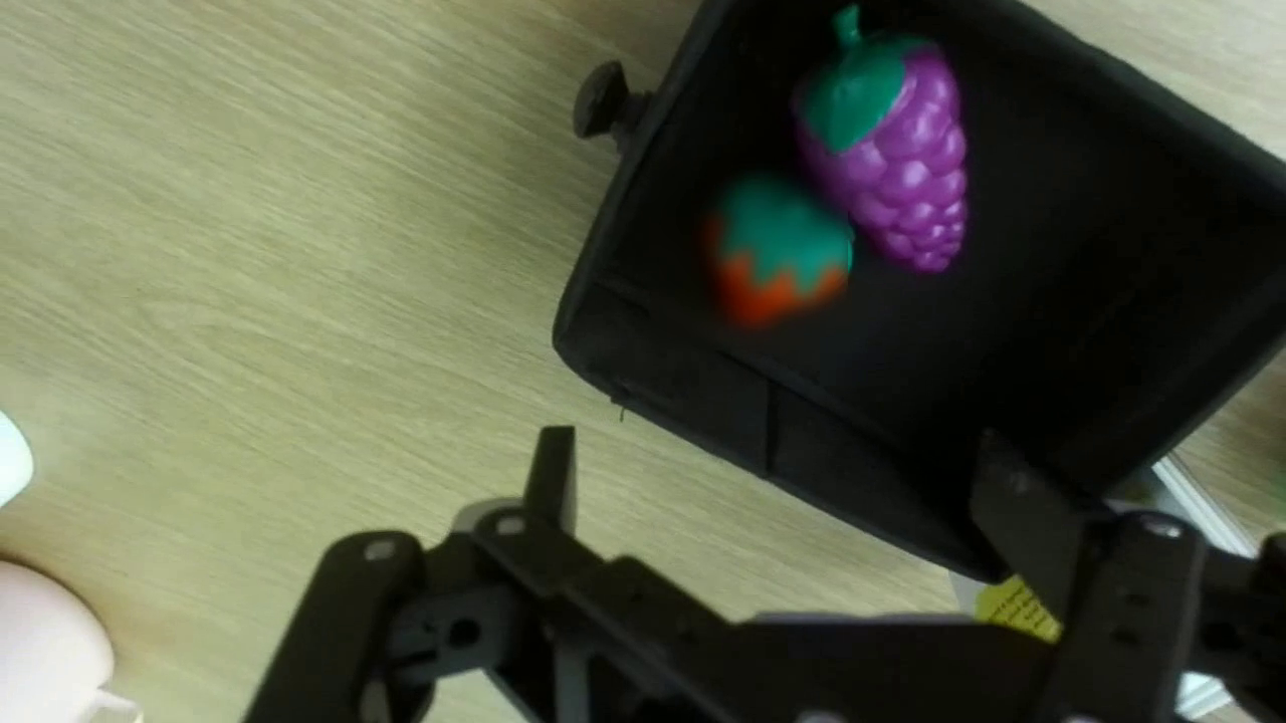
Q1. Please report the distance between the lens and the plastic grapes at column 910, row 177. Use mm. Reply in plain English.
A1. Close to 191 mm.

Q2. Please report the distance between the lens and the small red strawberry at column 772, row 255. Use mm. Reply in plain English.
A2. Close to 211 mm.

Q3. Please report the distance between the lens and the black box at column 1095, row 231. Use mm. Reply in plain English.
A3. Close to 235 mm.

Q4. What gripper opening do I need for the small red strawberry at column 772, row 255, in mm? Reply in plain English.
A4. That'd be about 39 mm.

